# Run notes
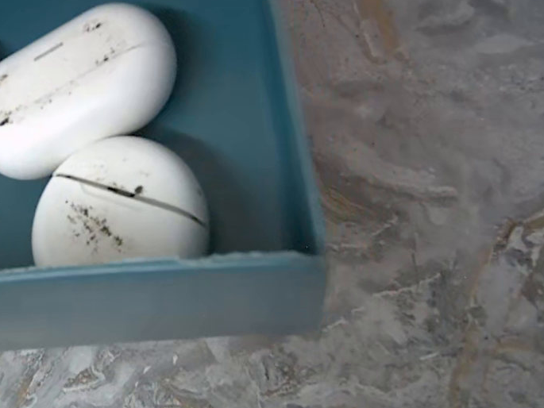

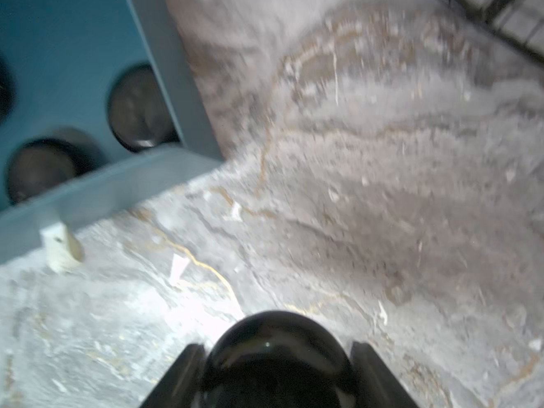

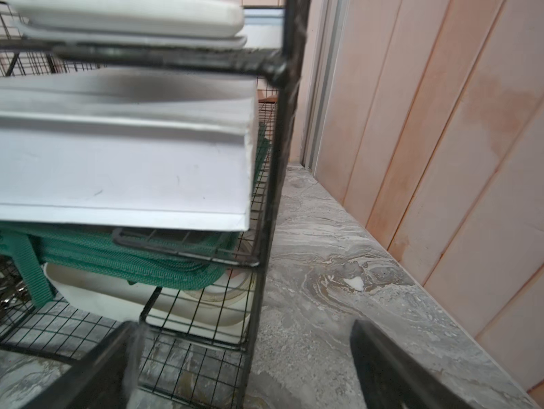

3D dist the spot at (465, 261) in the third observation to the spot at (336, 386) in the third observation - 22.3 cm
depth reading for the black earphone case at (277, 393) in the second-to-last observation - 7.8 cm
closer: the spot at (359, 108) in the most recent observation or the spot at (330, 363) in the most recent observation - the spot at (330, 363) in the most recent observation
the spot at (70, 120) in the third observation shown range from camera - 7.4 cm
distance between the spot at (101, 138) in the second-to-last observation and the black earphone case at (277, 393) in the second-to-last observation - 17.7 cm
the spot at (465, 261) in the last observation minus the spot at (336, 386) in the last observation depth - 11.1 cm
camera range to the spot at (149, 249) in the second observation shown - 17.9 cm
